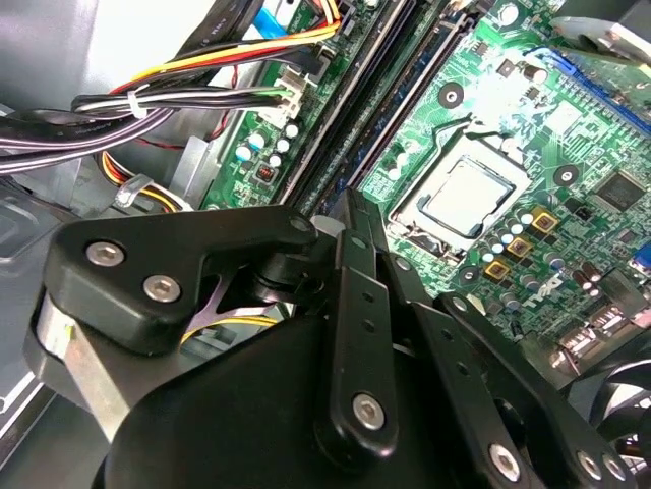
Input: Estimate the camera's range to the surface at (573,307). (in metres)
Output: 0.248 metres.
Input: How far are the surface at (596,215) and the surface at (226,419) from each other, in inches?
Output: 9.0 inches.
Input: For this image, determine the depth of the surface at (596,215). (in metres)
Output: 0.215 metres.
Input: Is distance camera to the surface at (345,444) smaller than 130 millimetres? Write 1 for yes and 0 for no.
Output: 1
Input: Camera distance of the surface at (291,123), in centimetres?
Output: 19.0 centimetres.
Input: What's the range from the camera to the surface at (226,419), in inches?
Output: 2.4 inches.
